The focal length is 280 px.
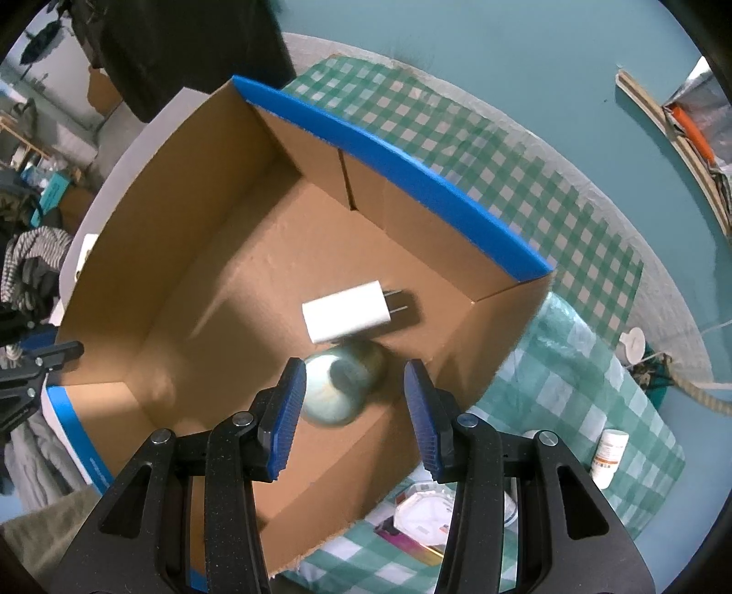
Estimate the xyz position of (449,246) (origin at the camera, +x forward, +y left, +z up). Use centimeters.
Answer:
(15.4, -5.4, 2.8)

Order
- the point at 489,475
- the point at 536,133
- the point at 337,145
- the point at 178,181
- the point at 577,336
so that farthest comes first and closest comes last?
1. the point at 536,133
2. the point at 577,336
3. the point at 178,181
4. the point at 337,145
5. the point at 489,475

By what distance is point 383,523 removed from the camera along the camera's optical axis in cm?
18.2

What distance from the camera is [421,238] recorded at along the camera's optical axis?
17.5 centimetres

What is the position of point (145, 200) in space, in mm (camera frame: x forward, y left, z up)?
(149, 146, 66)

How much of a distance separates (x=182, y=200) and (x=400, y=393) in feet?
0.734

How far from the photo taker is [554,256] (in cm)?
52.8

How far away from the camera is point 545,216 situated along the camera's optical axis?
0.537m

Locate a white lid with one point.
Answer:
(634, 343)

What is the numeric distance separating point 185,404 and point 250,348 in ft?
0.311

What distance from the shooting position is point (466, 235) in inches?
4.97

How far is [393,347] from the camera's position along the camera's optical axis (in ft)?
0.681

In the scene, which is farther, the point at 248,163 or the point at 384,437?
the point at 248,163

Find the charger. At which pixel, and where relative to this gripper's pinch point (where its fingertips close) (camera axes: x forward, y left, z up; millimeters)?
(343,315), offset (38, 7, 24)

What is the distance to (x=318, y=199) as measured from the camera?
0.232 metres

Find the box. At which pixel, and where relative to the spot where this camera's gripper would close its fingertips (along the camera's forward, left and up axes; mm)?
(412, 178), offset (-10, -25, 90)

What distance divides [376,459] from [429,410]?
7.6cm

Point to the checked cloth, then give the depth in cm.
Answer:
(572, 402), 18.4 cm

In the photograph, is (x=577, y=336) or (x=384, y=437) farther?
(x=577, y=336)

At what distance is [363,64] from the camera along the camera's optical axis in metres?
0.640

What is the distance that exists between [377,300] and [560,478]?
0.133 m

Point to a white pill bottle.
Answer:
(609,457)

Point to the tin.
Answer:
(341, 389)
